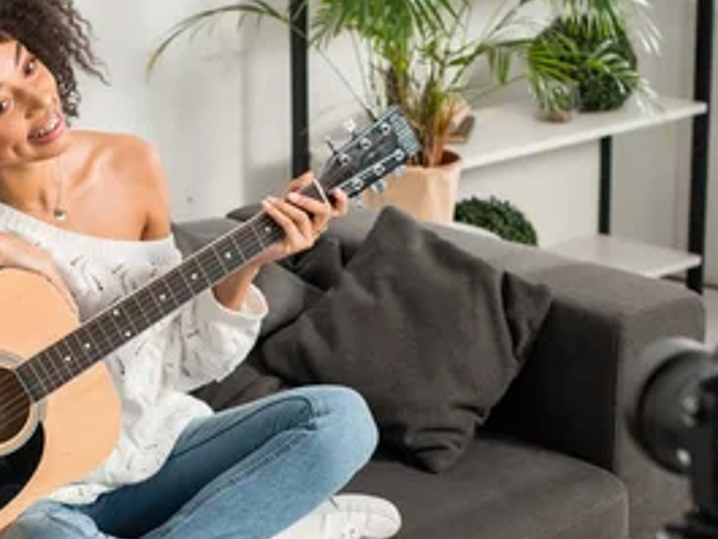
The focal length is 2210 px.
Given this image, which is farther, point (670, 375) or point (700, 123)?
point (700, 123)

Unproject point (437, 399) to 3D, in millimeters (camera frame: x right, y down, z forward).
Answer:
(108, 179, 3047)

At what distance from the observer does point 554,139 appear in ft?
14.1

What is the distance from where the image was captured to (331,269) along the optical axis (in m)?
3.30

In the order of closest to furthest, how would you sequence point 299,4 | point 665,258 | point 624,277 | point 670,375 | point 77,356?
point 670,375
point 77,356
point 624,277
point 299,4
point 665,258

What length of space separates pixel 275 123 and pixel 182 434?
57.7 inches

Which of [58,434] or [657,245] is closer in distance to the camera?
[58,434]

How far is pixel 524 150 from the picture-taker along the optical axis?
4244 mm

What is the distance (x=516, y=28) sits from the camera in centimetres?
451

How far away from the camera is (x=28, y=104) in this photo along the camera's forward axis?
2.54 meters

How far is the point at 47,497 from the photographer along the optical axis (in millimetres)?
2598

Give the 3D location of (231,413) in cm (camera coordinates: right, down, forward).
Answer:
(-16, 18, 279)

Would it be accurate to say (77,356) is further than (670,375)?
Yes

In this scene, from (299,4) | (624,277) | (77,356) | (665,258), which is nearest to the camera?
(77,356)

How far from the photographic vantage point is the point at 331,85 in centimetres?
423

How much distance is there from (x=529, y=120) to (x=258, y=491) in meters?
1.93

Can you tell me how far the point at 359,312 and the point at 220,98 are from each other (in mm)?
1014

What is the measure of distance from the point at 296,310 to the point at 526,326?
34 centimetres

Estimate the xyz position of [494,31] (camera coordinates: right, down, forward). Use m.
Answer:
(0.26, -0.46, 4.24)

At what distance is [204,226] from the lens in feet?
10.8

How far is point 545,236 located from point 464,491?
1.93 m

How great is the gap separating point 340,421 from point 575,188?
2254mm

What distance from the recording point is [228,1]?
13.1ft
